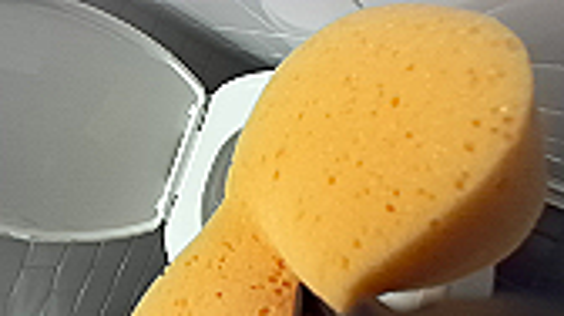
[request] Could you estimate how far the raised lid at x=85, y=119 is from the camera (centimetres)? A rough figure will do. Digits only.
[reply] 47
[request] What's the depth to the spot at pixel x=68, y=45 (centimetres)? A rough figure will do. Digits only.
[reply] 43
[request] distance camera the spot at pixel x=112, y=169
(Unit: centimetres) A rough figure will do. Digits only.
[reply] 50
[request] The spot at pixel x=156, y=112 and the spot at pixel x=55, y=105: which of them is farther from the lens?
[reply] spot at pixel x=156, y=112
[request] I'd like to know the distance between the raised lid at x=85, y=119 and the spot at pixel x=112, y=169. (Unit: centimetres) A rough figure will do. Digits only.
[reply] 9
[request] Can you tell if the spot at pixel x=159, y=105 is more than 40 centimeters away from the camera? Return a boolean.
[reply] true
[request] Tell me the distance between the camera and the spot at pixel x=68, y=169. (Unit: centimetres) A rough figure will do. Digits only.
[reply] 47
